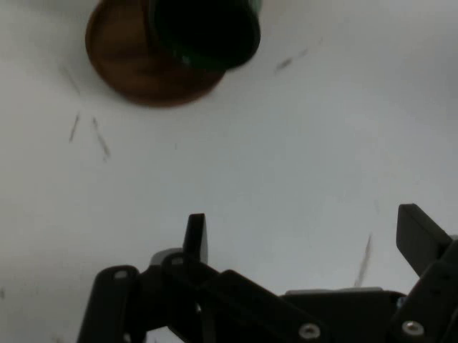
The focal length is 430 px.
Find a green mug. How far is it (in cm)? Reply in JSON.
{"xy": [212, 35], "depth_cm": 37.7}
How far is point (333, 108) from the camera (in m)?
0.439
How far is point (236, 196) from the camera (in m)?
0.391
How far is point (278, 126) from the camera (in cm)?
42.3
